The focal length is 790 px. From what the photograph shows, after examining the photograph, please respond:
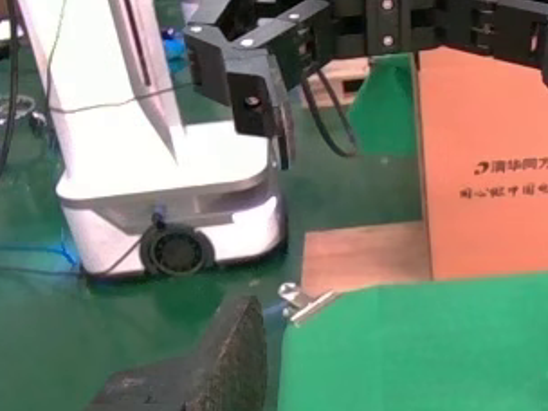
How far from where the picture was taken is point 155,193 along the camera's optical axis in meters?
1.67

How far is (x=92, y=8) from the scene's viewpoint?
1400 millimetres

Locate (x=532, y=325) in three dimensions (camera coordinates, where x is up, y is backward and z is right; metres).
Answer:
(-0.141, -0.891, 0.304)

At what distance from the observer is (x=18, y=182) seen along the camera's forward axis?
8.158 feet

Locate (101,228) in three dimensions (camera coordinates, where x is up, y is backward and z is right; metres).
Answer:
(-0.052, -1.786, -0.345)

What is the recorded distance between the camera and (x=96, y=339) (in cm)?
173.5

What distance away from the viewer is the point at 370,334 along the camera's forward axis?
935 mm

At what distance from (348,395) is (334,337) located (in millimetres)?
106

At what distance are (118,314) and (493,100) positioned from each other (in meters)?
0.97

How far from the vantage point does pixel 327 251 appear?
1.86m

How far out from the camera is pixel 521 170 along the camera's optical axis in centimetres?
130.1

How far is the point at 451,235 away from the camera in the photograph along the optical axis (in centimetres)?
137.9

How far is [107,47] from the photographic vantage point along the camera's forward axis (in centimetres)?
143.9

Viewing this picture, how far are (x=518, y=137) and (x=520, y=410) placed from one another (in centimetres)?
61.6

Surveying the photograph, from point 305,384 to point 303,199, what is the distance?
1.31 metres

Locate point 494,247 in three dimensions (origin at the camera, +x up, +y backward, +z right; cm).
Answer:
(-7.4, -138.4, 39.7)

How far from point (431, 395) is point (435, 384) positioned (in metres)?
0.02
